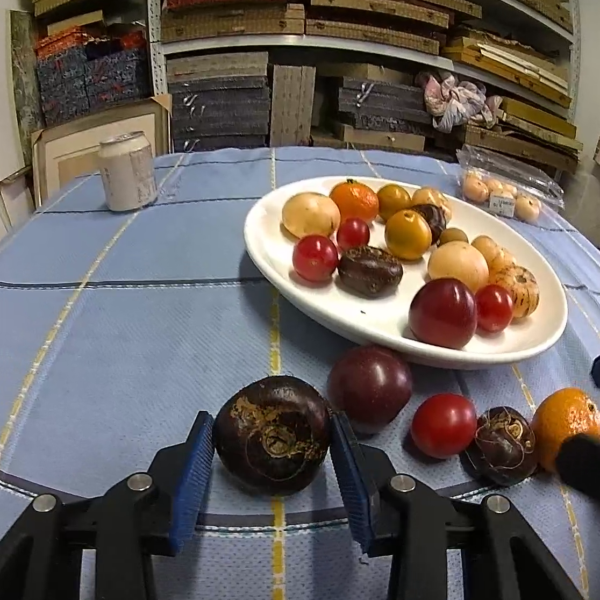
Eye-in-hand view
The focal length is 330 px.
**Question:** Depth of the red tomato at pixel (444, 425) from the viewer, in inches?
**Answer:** 4.9 in

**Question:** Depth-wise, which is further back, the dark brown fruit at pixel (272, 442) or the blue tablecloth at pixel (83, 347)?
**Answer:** the blue tablecloth

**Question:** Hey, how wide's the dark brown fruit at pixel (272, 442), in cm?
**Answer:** 4.1 cm

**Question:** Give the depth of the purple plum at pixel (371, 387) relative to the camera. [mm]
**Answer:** 132 mm

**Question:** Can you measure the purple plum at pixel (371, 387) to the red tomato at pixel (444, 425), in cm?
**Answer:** 3.7 cm

